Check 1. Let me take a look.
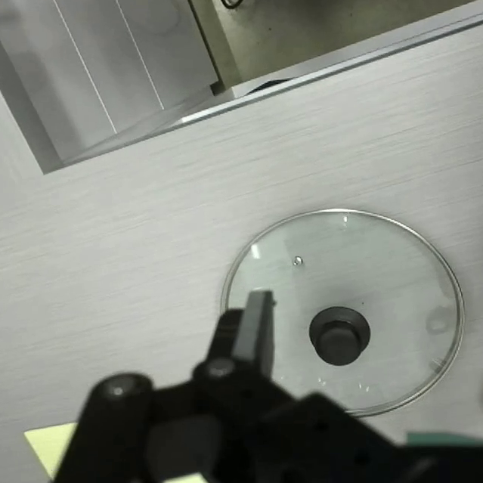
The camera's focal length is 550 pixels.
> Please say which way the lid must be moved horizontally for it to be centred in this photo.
Left.
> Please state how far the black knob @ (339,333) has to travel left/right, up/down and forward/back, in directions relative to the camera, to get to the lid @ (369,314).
Right 3.4 centimeters / up 1.0 centimeters / forward 6.1 centimeters.
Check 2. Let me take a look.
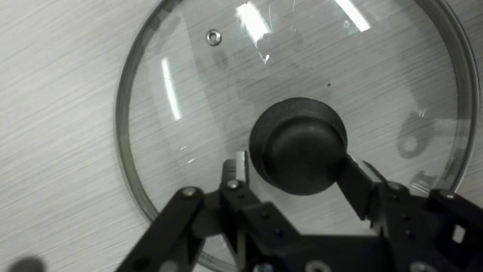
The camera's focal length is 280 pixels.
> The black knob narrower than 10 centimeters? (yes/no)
Yes.
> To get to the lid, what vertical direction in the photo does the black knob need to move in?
Up.
